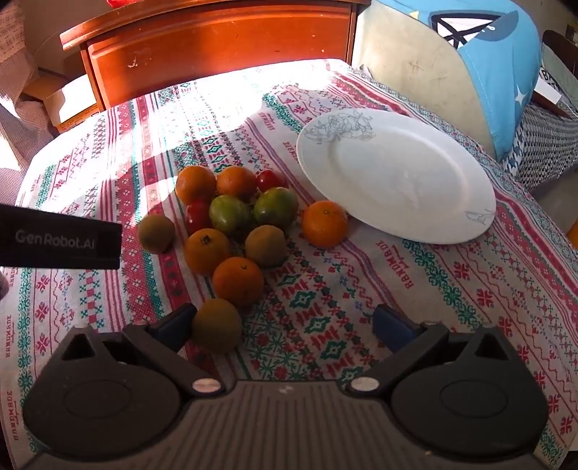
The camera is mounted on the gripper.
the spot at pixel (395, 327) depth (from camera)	10.3 centimeters
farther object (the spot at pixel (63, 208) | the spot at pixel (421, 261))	The spot at pixel (63, 208)
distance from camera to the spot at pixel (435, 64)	27.0 centimeters
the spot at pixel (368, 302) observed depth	15.7 centimeters
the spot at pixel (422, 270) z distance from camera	16.8 centimeters
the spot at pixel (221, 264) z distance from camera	14.8 centimeters
